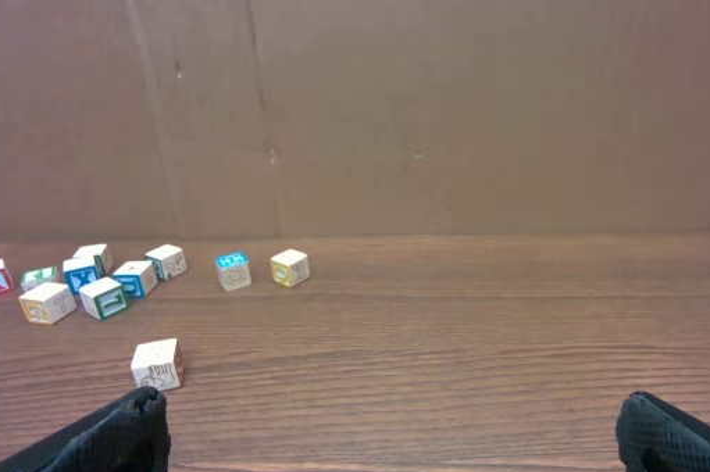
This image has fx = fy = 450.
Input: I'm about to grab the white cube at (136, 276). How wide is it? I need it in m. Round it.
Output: 0.04 metres
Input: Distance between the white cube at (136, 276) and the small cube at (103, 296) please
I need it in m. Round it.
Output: 0.04 metres
